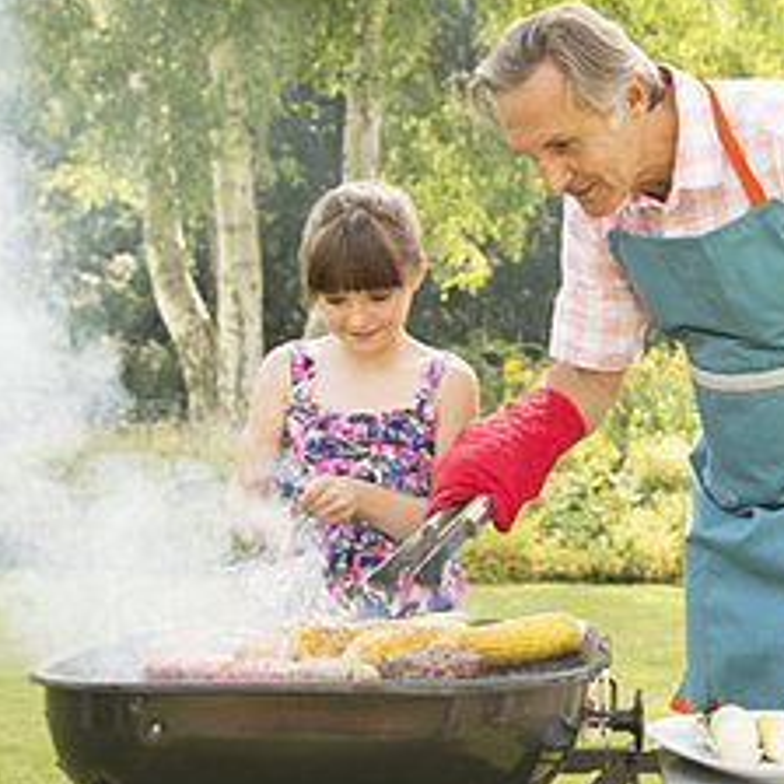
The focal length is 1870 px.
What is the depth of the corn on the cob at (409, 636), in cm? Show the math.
Edge pixels: (350, 646), (468, 632)
Physical size ≈ 12.5 cm
Size in pixels = √((468 − 350)² + (646 − 632)²) = 119 px
Distance = focal length × physical size / size in pixels = 1870 × 12.5 / 119 = 196.4 cm
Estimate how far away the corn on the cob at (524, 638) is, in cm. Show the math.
Edge pixels: (463, 647), (585, 633)
Physical size ≈ 13.0 cm
Size in pixels = √((585 − 463)² + (647 − 633)²) = 123 px
Distance = focal length × physical size / size in pixels = 1870 × 13.0 / 123 = 197.6 cm
